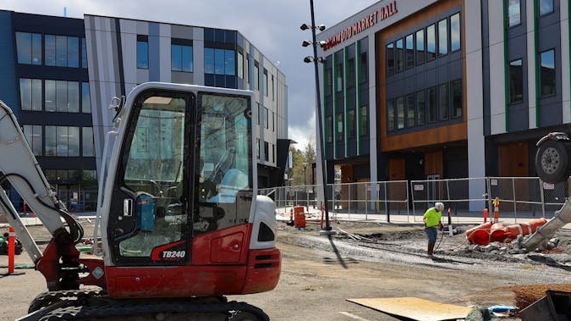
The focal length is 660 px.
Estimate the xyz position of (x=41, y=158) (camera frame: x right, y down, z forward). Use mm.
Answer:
(-19812, -127, 52836)

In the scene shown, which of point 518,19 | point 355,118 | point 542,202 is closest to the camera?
point 542,202

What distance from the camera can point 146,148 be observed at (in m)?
6.93

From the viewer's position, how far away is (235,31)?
2343 inches

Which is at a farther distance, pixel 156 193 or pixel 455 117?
pixel 455 117

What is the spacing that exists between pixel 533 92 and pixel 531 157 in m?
4.07

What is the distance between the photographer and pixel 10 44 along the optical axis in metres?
52.6

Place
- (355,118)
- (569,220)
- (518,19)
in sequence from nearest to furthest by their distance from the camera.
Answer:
1. (569,220)
2. (518,19)
3. (355,118)

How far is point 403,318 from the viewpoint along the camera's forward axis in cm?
939

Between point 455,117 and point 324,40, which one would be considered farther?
point 324,40

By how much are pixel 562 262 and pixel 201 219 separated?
13312 mm

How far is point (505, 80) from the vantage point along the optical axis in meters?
32.9

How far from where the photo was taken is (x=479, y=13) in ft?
113

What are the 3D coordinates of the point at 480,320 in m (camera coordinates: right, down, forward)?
(2.40, 1.97, 8.40)

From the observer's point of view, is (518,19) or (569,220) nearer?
(569,220)

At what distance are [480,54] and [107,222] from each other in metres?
30.8

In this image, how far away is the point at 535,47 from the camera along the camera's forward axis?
30912 mm

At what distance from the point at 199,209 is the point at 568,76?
26.1m

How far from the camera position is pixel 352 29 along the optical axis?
4720 centimetres

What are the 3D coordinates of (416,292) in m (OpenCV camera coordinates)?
(2.37, 2.38, 12.25)

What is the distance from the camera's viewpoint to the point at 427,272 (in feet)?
52.3

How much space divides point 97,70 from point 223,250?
50801 millimetres

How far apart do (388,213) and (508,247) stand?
11.2m
